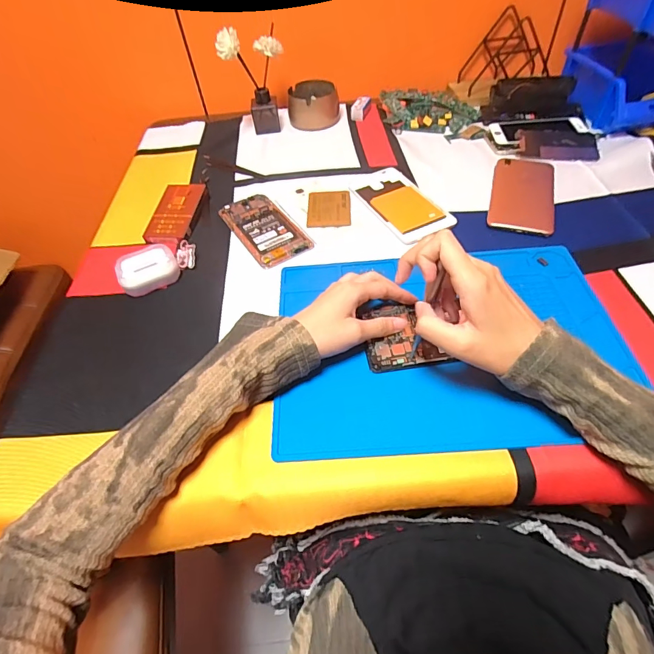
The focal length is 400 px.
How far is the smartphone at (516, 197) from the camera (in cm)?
51.9
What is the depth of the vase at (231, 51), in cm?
63.3
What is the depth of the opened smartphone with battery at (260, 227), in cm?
51.4
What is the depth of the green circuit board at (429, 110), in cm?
66.5
